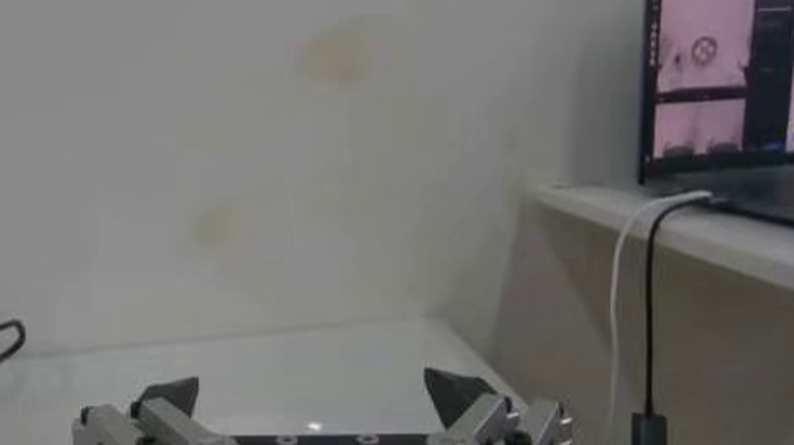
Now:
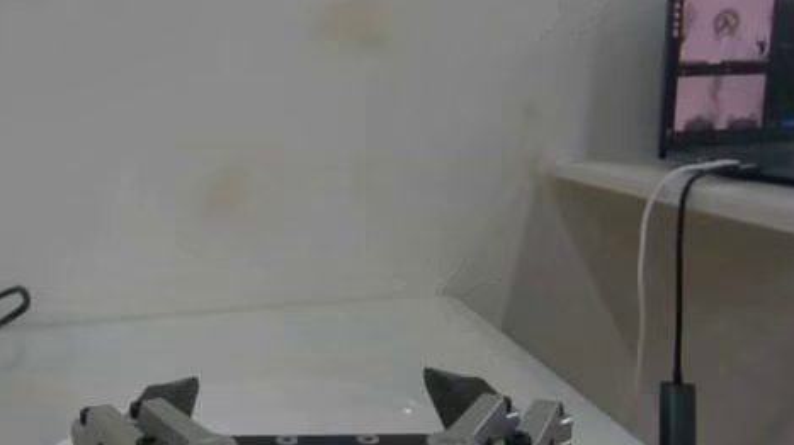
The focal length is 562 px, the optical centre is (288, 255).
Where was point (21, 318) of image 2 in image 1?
[17, 353]
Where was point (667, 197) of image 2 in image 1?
[638, 231]
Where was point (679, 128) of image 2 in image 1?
[658, 154]
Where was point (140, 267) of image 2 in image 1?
[133, 297]
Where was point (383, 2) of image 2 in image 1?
[363, 36]
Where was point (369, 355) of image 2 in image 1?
[351, 385]
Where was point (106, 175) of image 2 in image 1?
[97, 211]
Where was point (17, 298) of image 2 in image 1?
[14, 332]
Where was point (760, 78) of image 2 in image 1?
[740, 103]
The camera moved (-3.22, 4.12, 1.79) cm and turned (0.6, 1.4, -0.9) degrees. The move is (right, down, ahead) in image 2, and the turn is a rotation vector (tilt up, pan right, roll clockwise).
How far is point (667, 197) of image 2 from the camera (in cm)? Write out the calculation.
In image 1: (638, 231)
Lens distortion: small
With the camera's turn undone = (638, 231) rotated by (-0.6, -1.4, 0.9) degrees = (619, 243)
Disparity in x = 619 - 667 = -48 px
Pixels from centre = 619 - 288 = 331 px
Depth = (focal length * move right - pixels from centre * move ahead) / disparity = (562 * (-3.22) - 331 * 1.79) / (-48) = (-1809.64 - 592.49) / (-48) = -2402.13 / (-48) = 50.0 cm
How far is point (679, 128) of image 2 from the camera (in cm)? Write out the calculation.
In image 1: (658, 154)
Lens distortion: small
With the camera's turn undone = (658, 154) rotated by (-0.6, -1.4, 0.9) degrees = (639, 167)
Disparity in x = 639 - 679 = -40 px
Pixels from centre = 639 - 288 = 351 px
Depth = (focal length * move right - pixels from centre * move ahead) / disparity = (562 * (-3.22) - 351 * 1.79) / (-40) = (-1809.64 - 628.29) / (-40) = -2437.93 / (-40) = 60.9 cm
